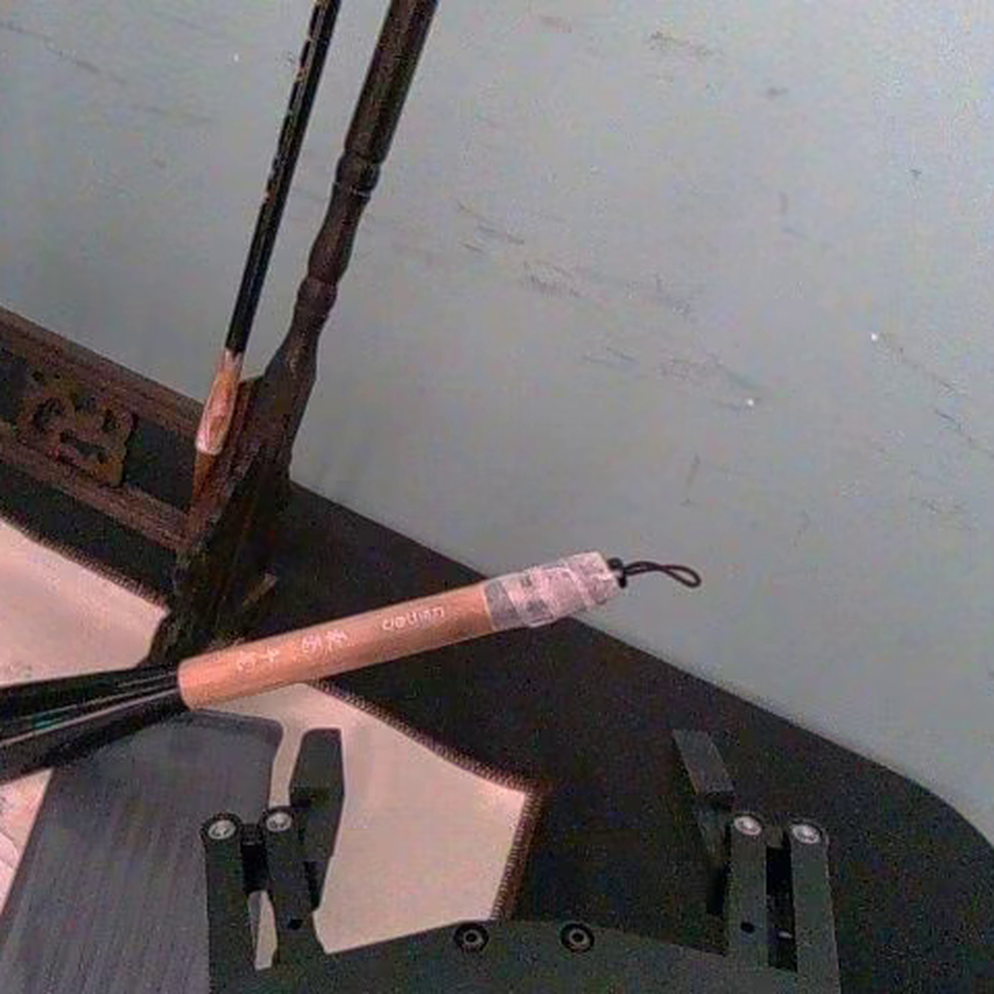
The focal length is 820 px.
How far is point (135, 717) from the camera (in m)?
0.213
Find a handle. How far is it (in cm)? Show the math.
Pixel: (527, 599)
Edge pixels: (180, 691), (614, 575)
Span in pixels = √((614 − 180)² + (691 − 575)²) = 449 px
Physical span ≈ 11.6 cm
Depth = focal length × physical span ÷ span in pixels = 820 × 11.6 ÷ 449 = 21.2 cm
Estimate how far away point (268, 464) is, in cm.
29.0
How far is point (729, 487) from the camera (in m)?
0.434
